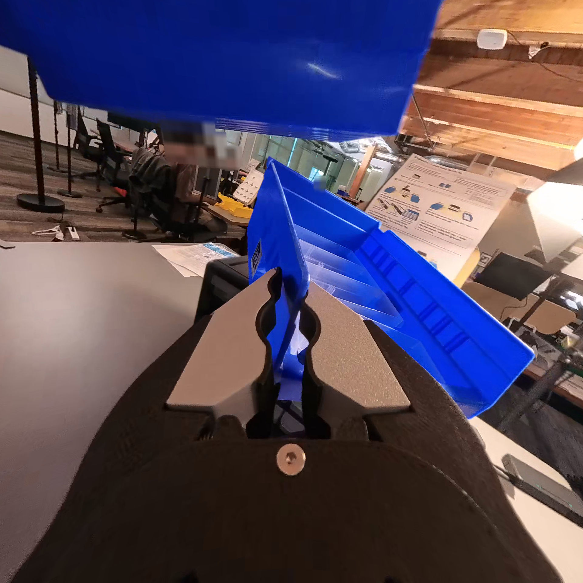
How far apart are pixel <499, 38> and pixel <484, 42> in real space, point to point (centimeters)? Approximately 13 centimeters
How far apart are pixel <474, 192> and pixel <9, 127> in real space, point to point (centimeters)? Approximately 770 centimeters
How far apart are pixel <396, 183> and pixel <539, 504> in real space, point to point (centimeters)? Approximately 76 centimeters
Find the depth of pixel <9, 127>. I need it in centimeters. Approximately 468 centimeters
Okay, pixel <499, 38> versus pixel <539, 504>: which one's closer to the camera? Pixel <539, 504>
